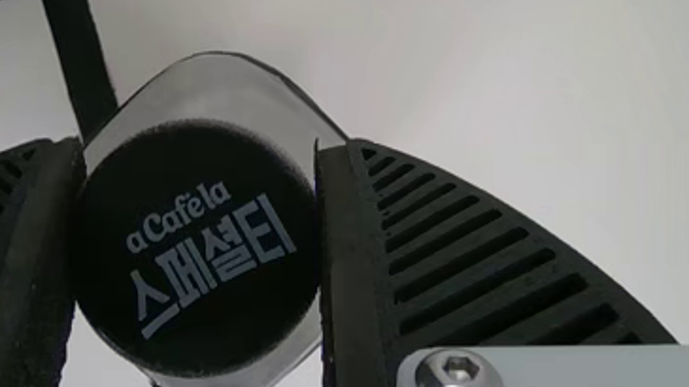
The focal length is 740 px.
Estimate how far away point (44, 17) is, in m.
0.324
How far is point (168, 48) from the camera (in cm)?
32.2
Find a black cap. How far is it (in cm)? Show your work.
Location: (197, 235)
Edge pixels: (194, 121), (194, 374)
Size in pixels = 374 - 121 = 253 px
Real size ≈ 3.6 cm
Depth = focal length × real size / size in pixels = 740 × 3.6 / 253 = 10.5 cm
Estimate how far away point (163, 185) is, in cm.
10.6
